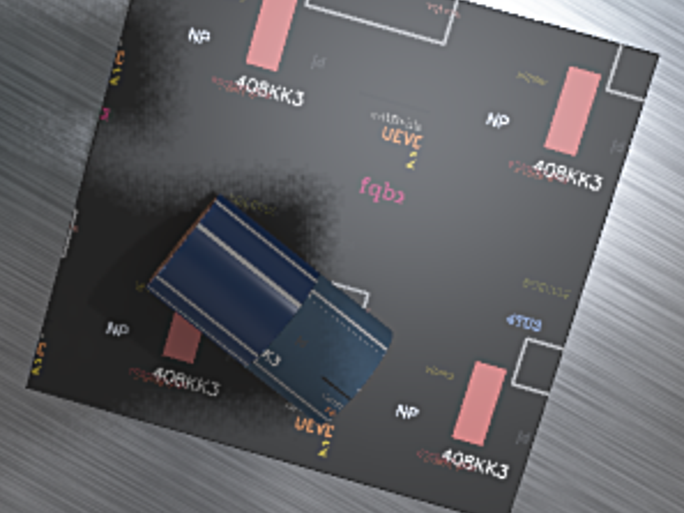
Q1. Depth estimate for the spot at pixel (5,341), please.
[1] 9.5 inches [2] 15.7 inches
A1. 2

Q2. How far off is the battery at pixel (270,311) from whoever took this picture?
[1] 13.7 inches [2] 7.1 inches [3] 3.7 inches [4] 1.9 inches
A2. 1

Q3. Camera-to-box at pixel (360,178) range?
[1] 9.2 inches [2] 14.9 inches
A3. 2

Q4. depth of the spot at pixel (150,323)
[1] 23.3 inches [2] 14.9 inches
A4. 2

Q5. what depth is the spot at pixel (19,226) at
[1] 44.1 inches [2] 26.2 inches [3] 15.5 inches [4] 74.2 inches
A5. 3

Q6. How far is the box at pixel (360,178) to the battery at pixel (270,311)?
[1] 0.6 inches [2] 2.1 inches [3] 0.3 inches [4] 1.1 inches
A6. 2

Q7. Distance from camera to the spot at pixel (528,26): does it exceed 10 inches?
[1] Yes [2] No
A7. 1

Q8. What depth would a depth sensor at the camera report for the spot at pixel (503,385)?
[1] 8.1 inches [2] 4.3 inches [3] 2.3 inches [4] 15.3 inches
A8. 4

